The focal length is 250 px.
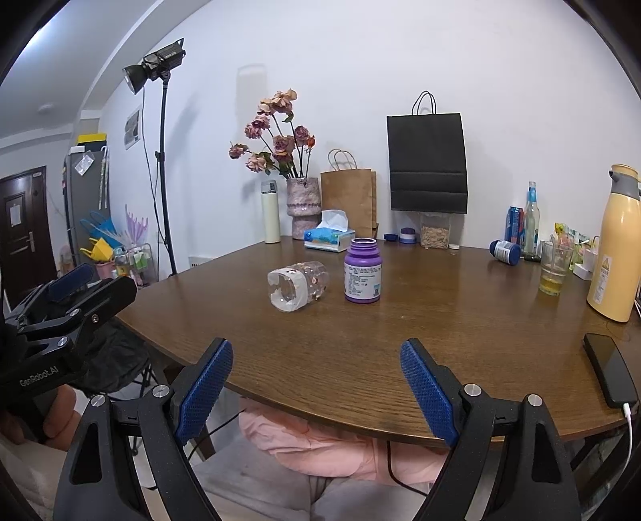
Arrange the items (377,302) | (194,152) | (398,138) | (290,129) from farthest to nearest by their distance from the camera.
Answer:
(194,152)
(290,129)
(398,138)
(377,302)

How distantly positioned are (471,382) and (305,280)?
0.878ft

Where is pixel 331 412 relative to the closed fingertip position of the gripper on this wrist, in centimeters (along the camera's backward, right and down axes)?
(-6.3, 1.1, 8.7)

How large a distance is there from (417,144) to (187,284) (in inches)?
29.82

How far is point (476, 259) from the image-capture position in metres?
0.62

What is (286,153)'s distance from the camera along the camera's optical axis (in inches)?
30.32

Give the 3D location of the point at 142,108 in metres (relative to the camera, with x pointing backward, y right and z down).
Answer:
(-1.283, -1.438, -1.351)

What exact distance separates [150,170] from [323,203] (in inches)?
57.78

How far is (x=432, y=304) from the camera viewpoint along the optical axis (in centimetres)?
37.9

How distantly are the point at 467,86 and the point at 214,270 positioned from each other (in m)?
1.06

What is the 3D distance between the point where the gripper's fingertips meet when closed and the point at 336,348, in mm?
169

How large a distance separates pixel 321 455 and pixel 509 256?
667mm

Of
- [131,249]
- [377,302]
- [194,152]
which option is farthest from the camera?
[131,249]

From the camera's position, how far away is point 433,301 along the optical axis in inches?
15.17

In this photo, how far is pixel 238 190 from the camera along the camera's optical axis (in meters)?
1.14

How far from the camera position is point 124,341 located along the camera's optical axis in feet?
2.75

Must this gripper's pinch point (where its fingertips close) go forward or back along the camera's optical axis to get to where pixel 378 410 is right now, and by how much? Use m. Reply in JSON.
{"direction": "forward", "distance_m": 0.060}

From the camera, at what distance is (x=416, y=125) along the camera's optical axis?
2.051 ft

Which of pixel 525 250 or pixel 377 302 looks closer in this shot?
pixel 377 302

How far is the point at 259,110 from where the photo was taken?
28.35 inches

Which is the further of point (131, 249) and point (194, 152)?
point (131, 249)

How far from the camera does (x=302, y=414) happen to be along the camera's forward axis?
0.650ft

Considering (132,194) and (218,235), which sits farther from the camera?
(132,194)

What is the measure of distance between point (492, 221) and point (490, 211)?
0.116 ft

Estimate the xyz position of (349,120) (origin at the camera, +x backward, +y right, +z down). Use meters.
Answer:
(-0.812, 0.122, -0.587)

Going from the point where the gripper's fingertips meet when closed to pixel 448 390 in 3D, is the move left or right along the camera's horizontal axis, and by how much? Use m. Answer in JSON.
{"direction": "right", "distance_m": 0.045}

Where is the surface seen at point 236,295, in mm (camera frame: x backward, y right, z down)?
(-449, -155, 44)
